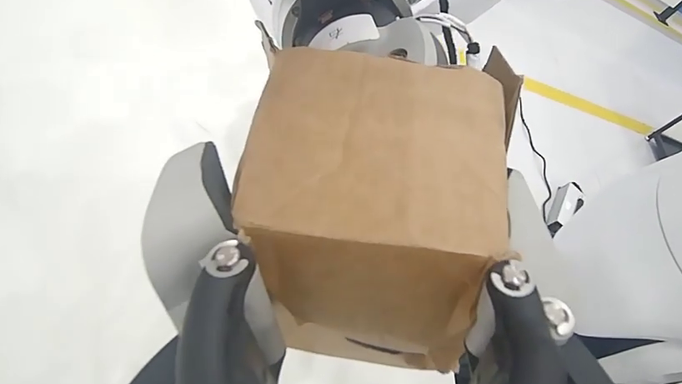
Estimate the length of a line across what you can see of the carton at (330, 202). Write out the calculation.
Actual size ≈ 7.0 cm
Edge pixels: (234, 189), (508, 227)
Size in pixels = √((508 - 234)² + (227 - 189)²) = 277 px
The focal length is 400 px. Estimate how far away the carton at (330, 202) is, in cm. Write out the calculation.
Distance = focal length × actual size / size in pixels = 400 × 7.0 / 277 = 10.1 cm
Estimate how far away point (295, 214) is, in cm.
9.4
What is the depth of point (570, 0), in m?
2.816
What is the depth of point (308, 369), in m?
0.364
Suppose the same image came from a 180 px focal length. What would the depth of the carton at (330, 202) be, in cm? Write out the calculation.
Distance = focal length × actual size / size in pixels = 180 × 7.0 / 277 = 4.5 cm
